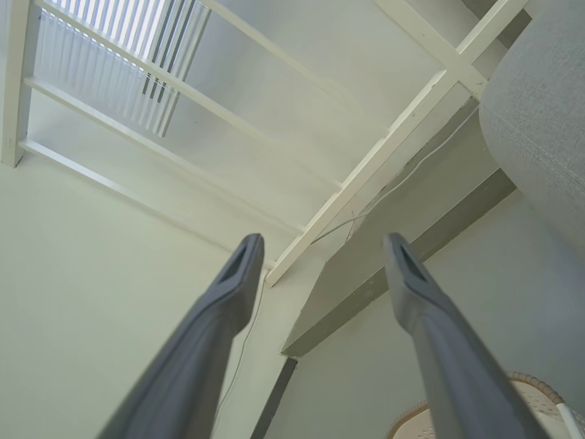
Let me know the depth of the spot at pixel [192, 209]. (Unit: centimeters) 101.6 cm
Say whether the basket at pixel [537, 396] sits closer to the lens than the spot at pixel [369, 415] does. Yes
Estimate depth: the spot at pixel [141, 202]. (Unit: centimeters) 95.1 cm
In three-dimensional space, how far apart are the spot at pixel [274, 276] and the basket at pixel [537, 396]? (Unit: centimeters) 82.6 cm
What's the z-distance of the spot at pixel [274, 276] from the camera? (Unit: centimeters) 106.2 cm
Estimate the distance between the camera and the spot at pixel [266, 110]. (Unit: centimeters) 96.3 cm
